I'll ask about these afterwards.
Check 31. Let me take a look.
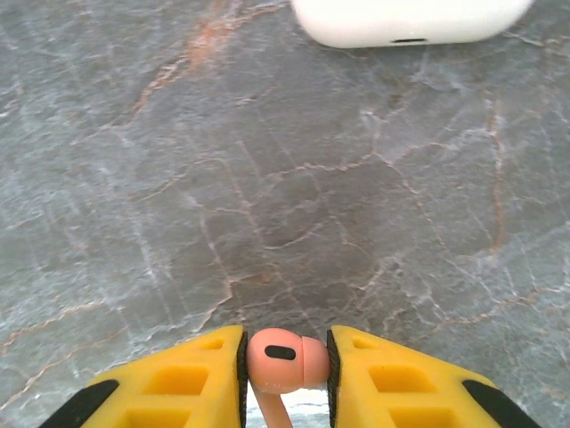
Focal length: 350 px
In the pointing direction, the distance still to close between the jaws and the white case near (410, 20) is 1.0 inches.
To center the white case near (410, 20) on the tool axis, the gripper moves 1.1 inches right and 3.0 inches up.
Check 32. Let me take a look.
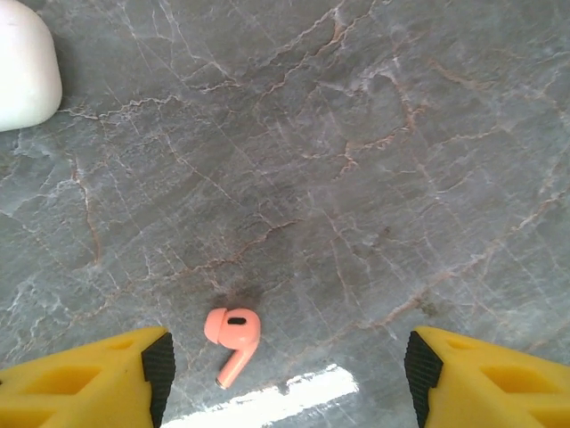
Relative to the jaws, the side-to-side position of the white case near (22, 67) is 3.6 inches left.
